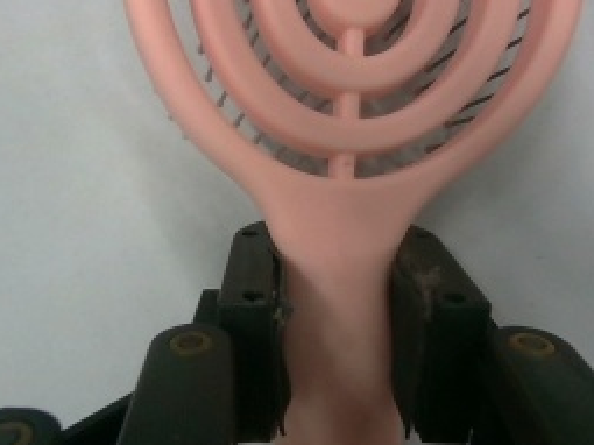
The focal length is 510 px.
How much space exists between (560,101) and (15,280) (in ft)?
0.411

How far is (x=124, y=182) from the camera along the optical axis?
10.9 centimetres

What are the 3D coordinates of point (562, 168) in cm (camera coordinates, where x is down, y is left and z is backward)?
(-1.2, -5.8, -11.2)

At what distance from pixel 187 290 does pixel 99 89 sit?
48 millimetres

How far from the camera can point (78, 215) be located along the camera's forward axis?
10.9 cm

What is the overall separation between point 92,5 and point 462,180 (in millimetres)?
89

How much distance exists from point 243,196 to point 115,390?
0.051 m

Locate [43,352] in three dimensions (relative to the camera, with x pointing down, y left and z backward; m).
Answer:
(0.029, 0.056, -0.108)

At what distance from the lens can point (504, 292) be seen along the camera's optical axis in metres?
0.111

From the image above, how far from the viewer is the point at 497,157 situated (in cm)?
11.2

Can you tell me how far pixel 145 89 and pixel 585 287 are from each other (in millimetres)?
105

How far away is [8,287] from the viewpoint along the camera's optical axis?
0.108 metres

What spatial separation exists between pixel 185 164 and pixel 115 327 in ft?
0.127

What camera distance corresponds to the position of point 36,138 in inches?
4.29

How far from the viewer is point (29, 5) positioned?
0.109m

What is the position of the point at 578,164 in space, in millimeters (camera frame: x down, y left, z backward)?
(-13, -62, -113)

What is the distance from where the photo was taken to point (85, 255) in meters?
0.109

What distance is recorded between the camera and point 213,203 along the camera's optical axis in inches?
4.32
